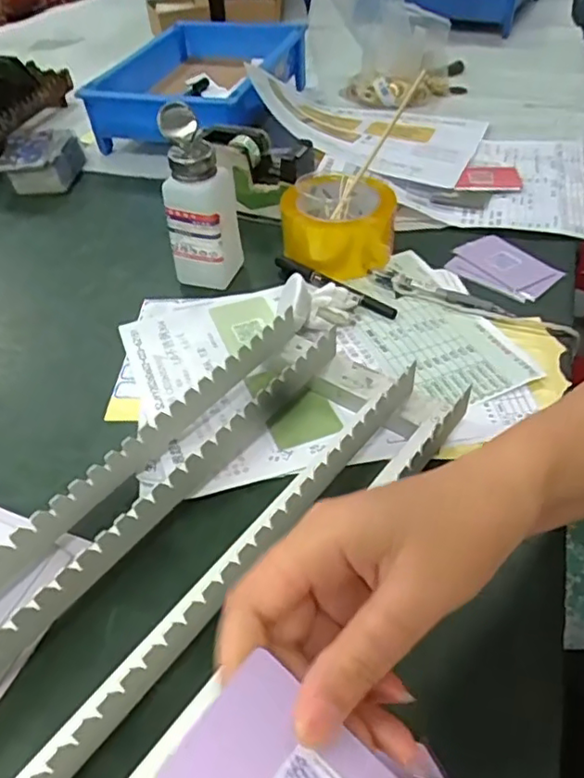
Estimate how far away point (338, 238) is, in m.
0.565
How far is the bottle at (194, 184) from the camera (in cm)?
54.7
